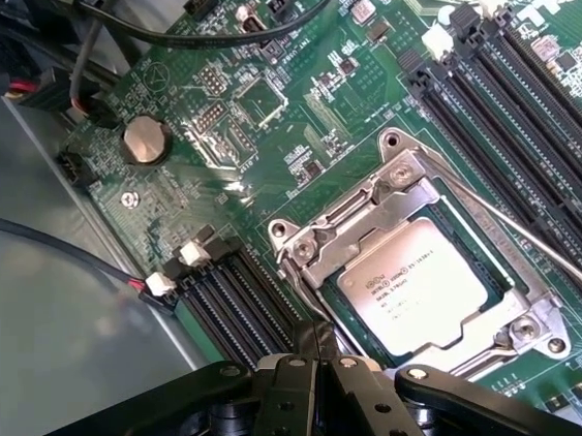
- foreground pick, the thin metal retention lever at x=541, y=243 vs the green motherboard at x=263, y=127: The thin metal retention lever.
- depth reading for the round silver coin battery at x=145, y=138: 0.173 m.
- the spot at pixel x=116, y=398 depth: 0.133 m.
- farther item, the cpu at x=419, y=291 vs the spot at pixel x=19, y=310: The cpu at x=419, y=291.
- camera range to the spot at pixel x=280, y=242: 0.165 m.
